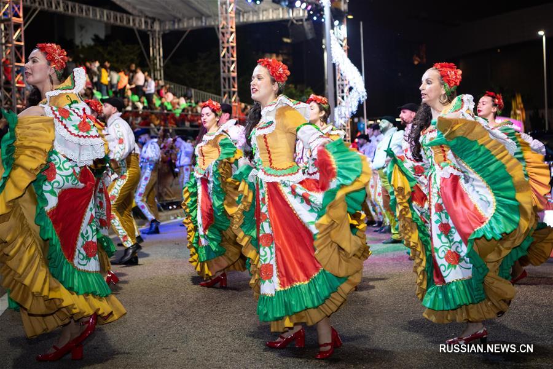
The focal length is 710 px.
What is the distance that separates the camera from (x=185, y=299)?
7.33 meters

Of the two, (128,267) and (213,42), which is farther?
(213,42)

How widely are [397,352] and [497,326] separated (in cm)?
112

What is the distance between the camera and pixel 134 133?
47.9 ft

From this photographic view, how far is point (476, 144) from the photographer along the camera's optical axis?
496 centimetres

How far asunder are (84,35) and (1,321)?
23.2 m

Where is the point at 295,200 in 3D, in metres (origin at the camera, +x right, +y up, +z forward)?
(0.14, -0.11, 5.13)

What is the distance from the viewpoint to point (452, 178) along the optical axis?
17.0 feet

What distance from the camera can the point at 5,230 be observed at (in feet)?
15.1

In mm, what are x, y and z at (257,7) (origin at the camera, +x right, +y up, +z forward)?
(-690, 6321, 25344)

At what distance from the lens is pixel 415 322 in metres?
5.97

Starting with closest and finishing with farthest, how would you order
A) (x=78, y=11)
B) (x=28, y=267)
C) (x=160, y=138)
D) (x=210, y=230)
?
(x=28, y=267)
(x=210, y=230)
(x=160, y=138)
(x=78, y=11)

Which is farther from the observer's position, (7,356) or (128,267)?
(128,267)

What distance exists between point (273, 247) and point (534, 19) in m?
37.8

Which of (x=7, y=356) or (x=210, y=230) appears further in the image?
(x=210, y=230)

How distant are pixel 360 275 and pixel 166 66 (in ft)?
97.4

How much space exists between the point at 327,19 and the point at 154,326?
1137cm

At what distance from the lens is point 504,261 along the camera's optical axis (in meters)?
5.22

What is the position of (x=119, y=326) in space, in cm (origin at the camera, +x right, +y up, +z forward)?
(-135, -122, 613)

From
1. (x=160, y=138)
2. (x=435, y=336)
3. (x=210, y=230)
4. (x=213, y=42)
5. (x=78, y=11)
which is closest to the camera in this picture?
(x=435, y=336)

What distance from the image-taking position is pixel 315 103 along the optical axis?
883 centimetres

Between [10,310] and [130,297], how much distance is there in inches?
47.5

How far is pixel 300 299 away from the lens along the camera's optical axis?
4973 millimetres
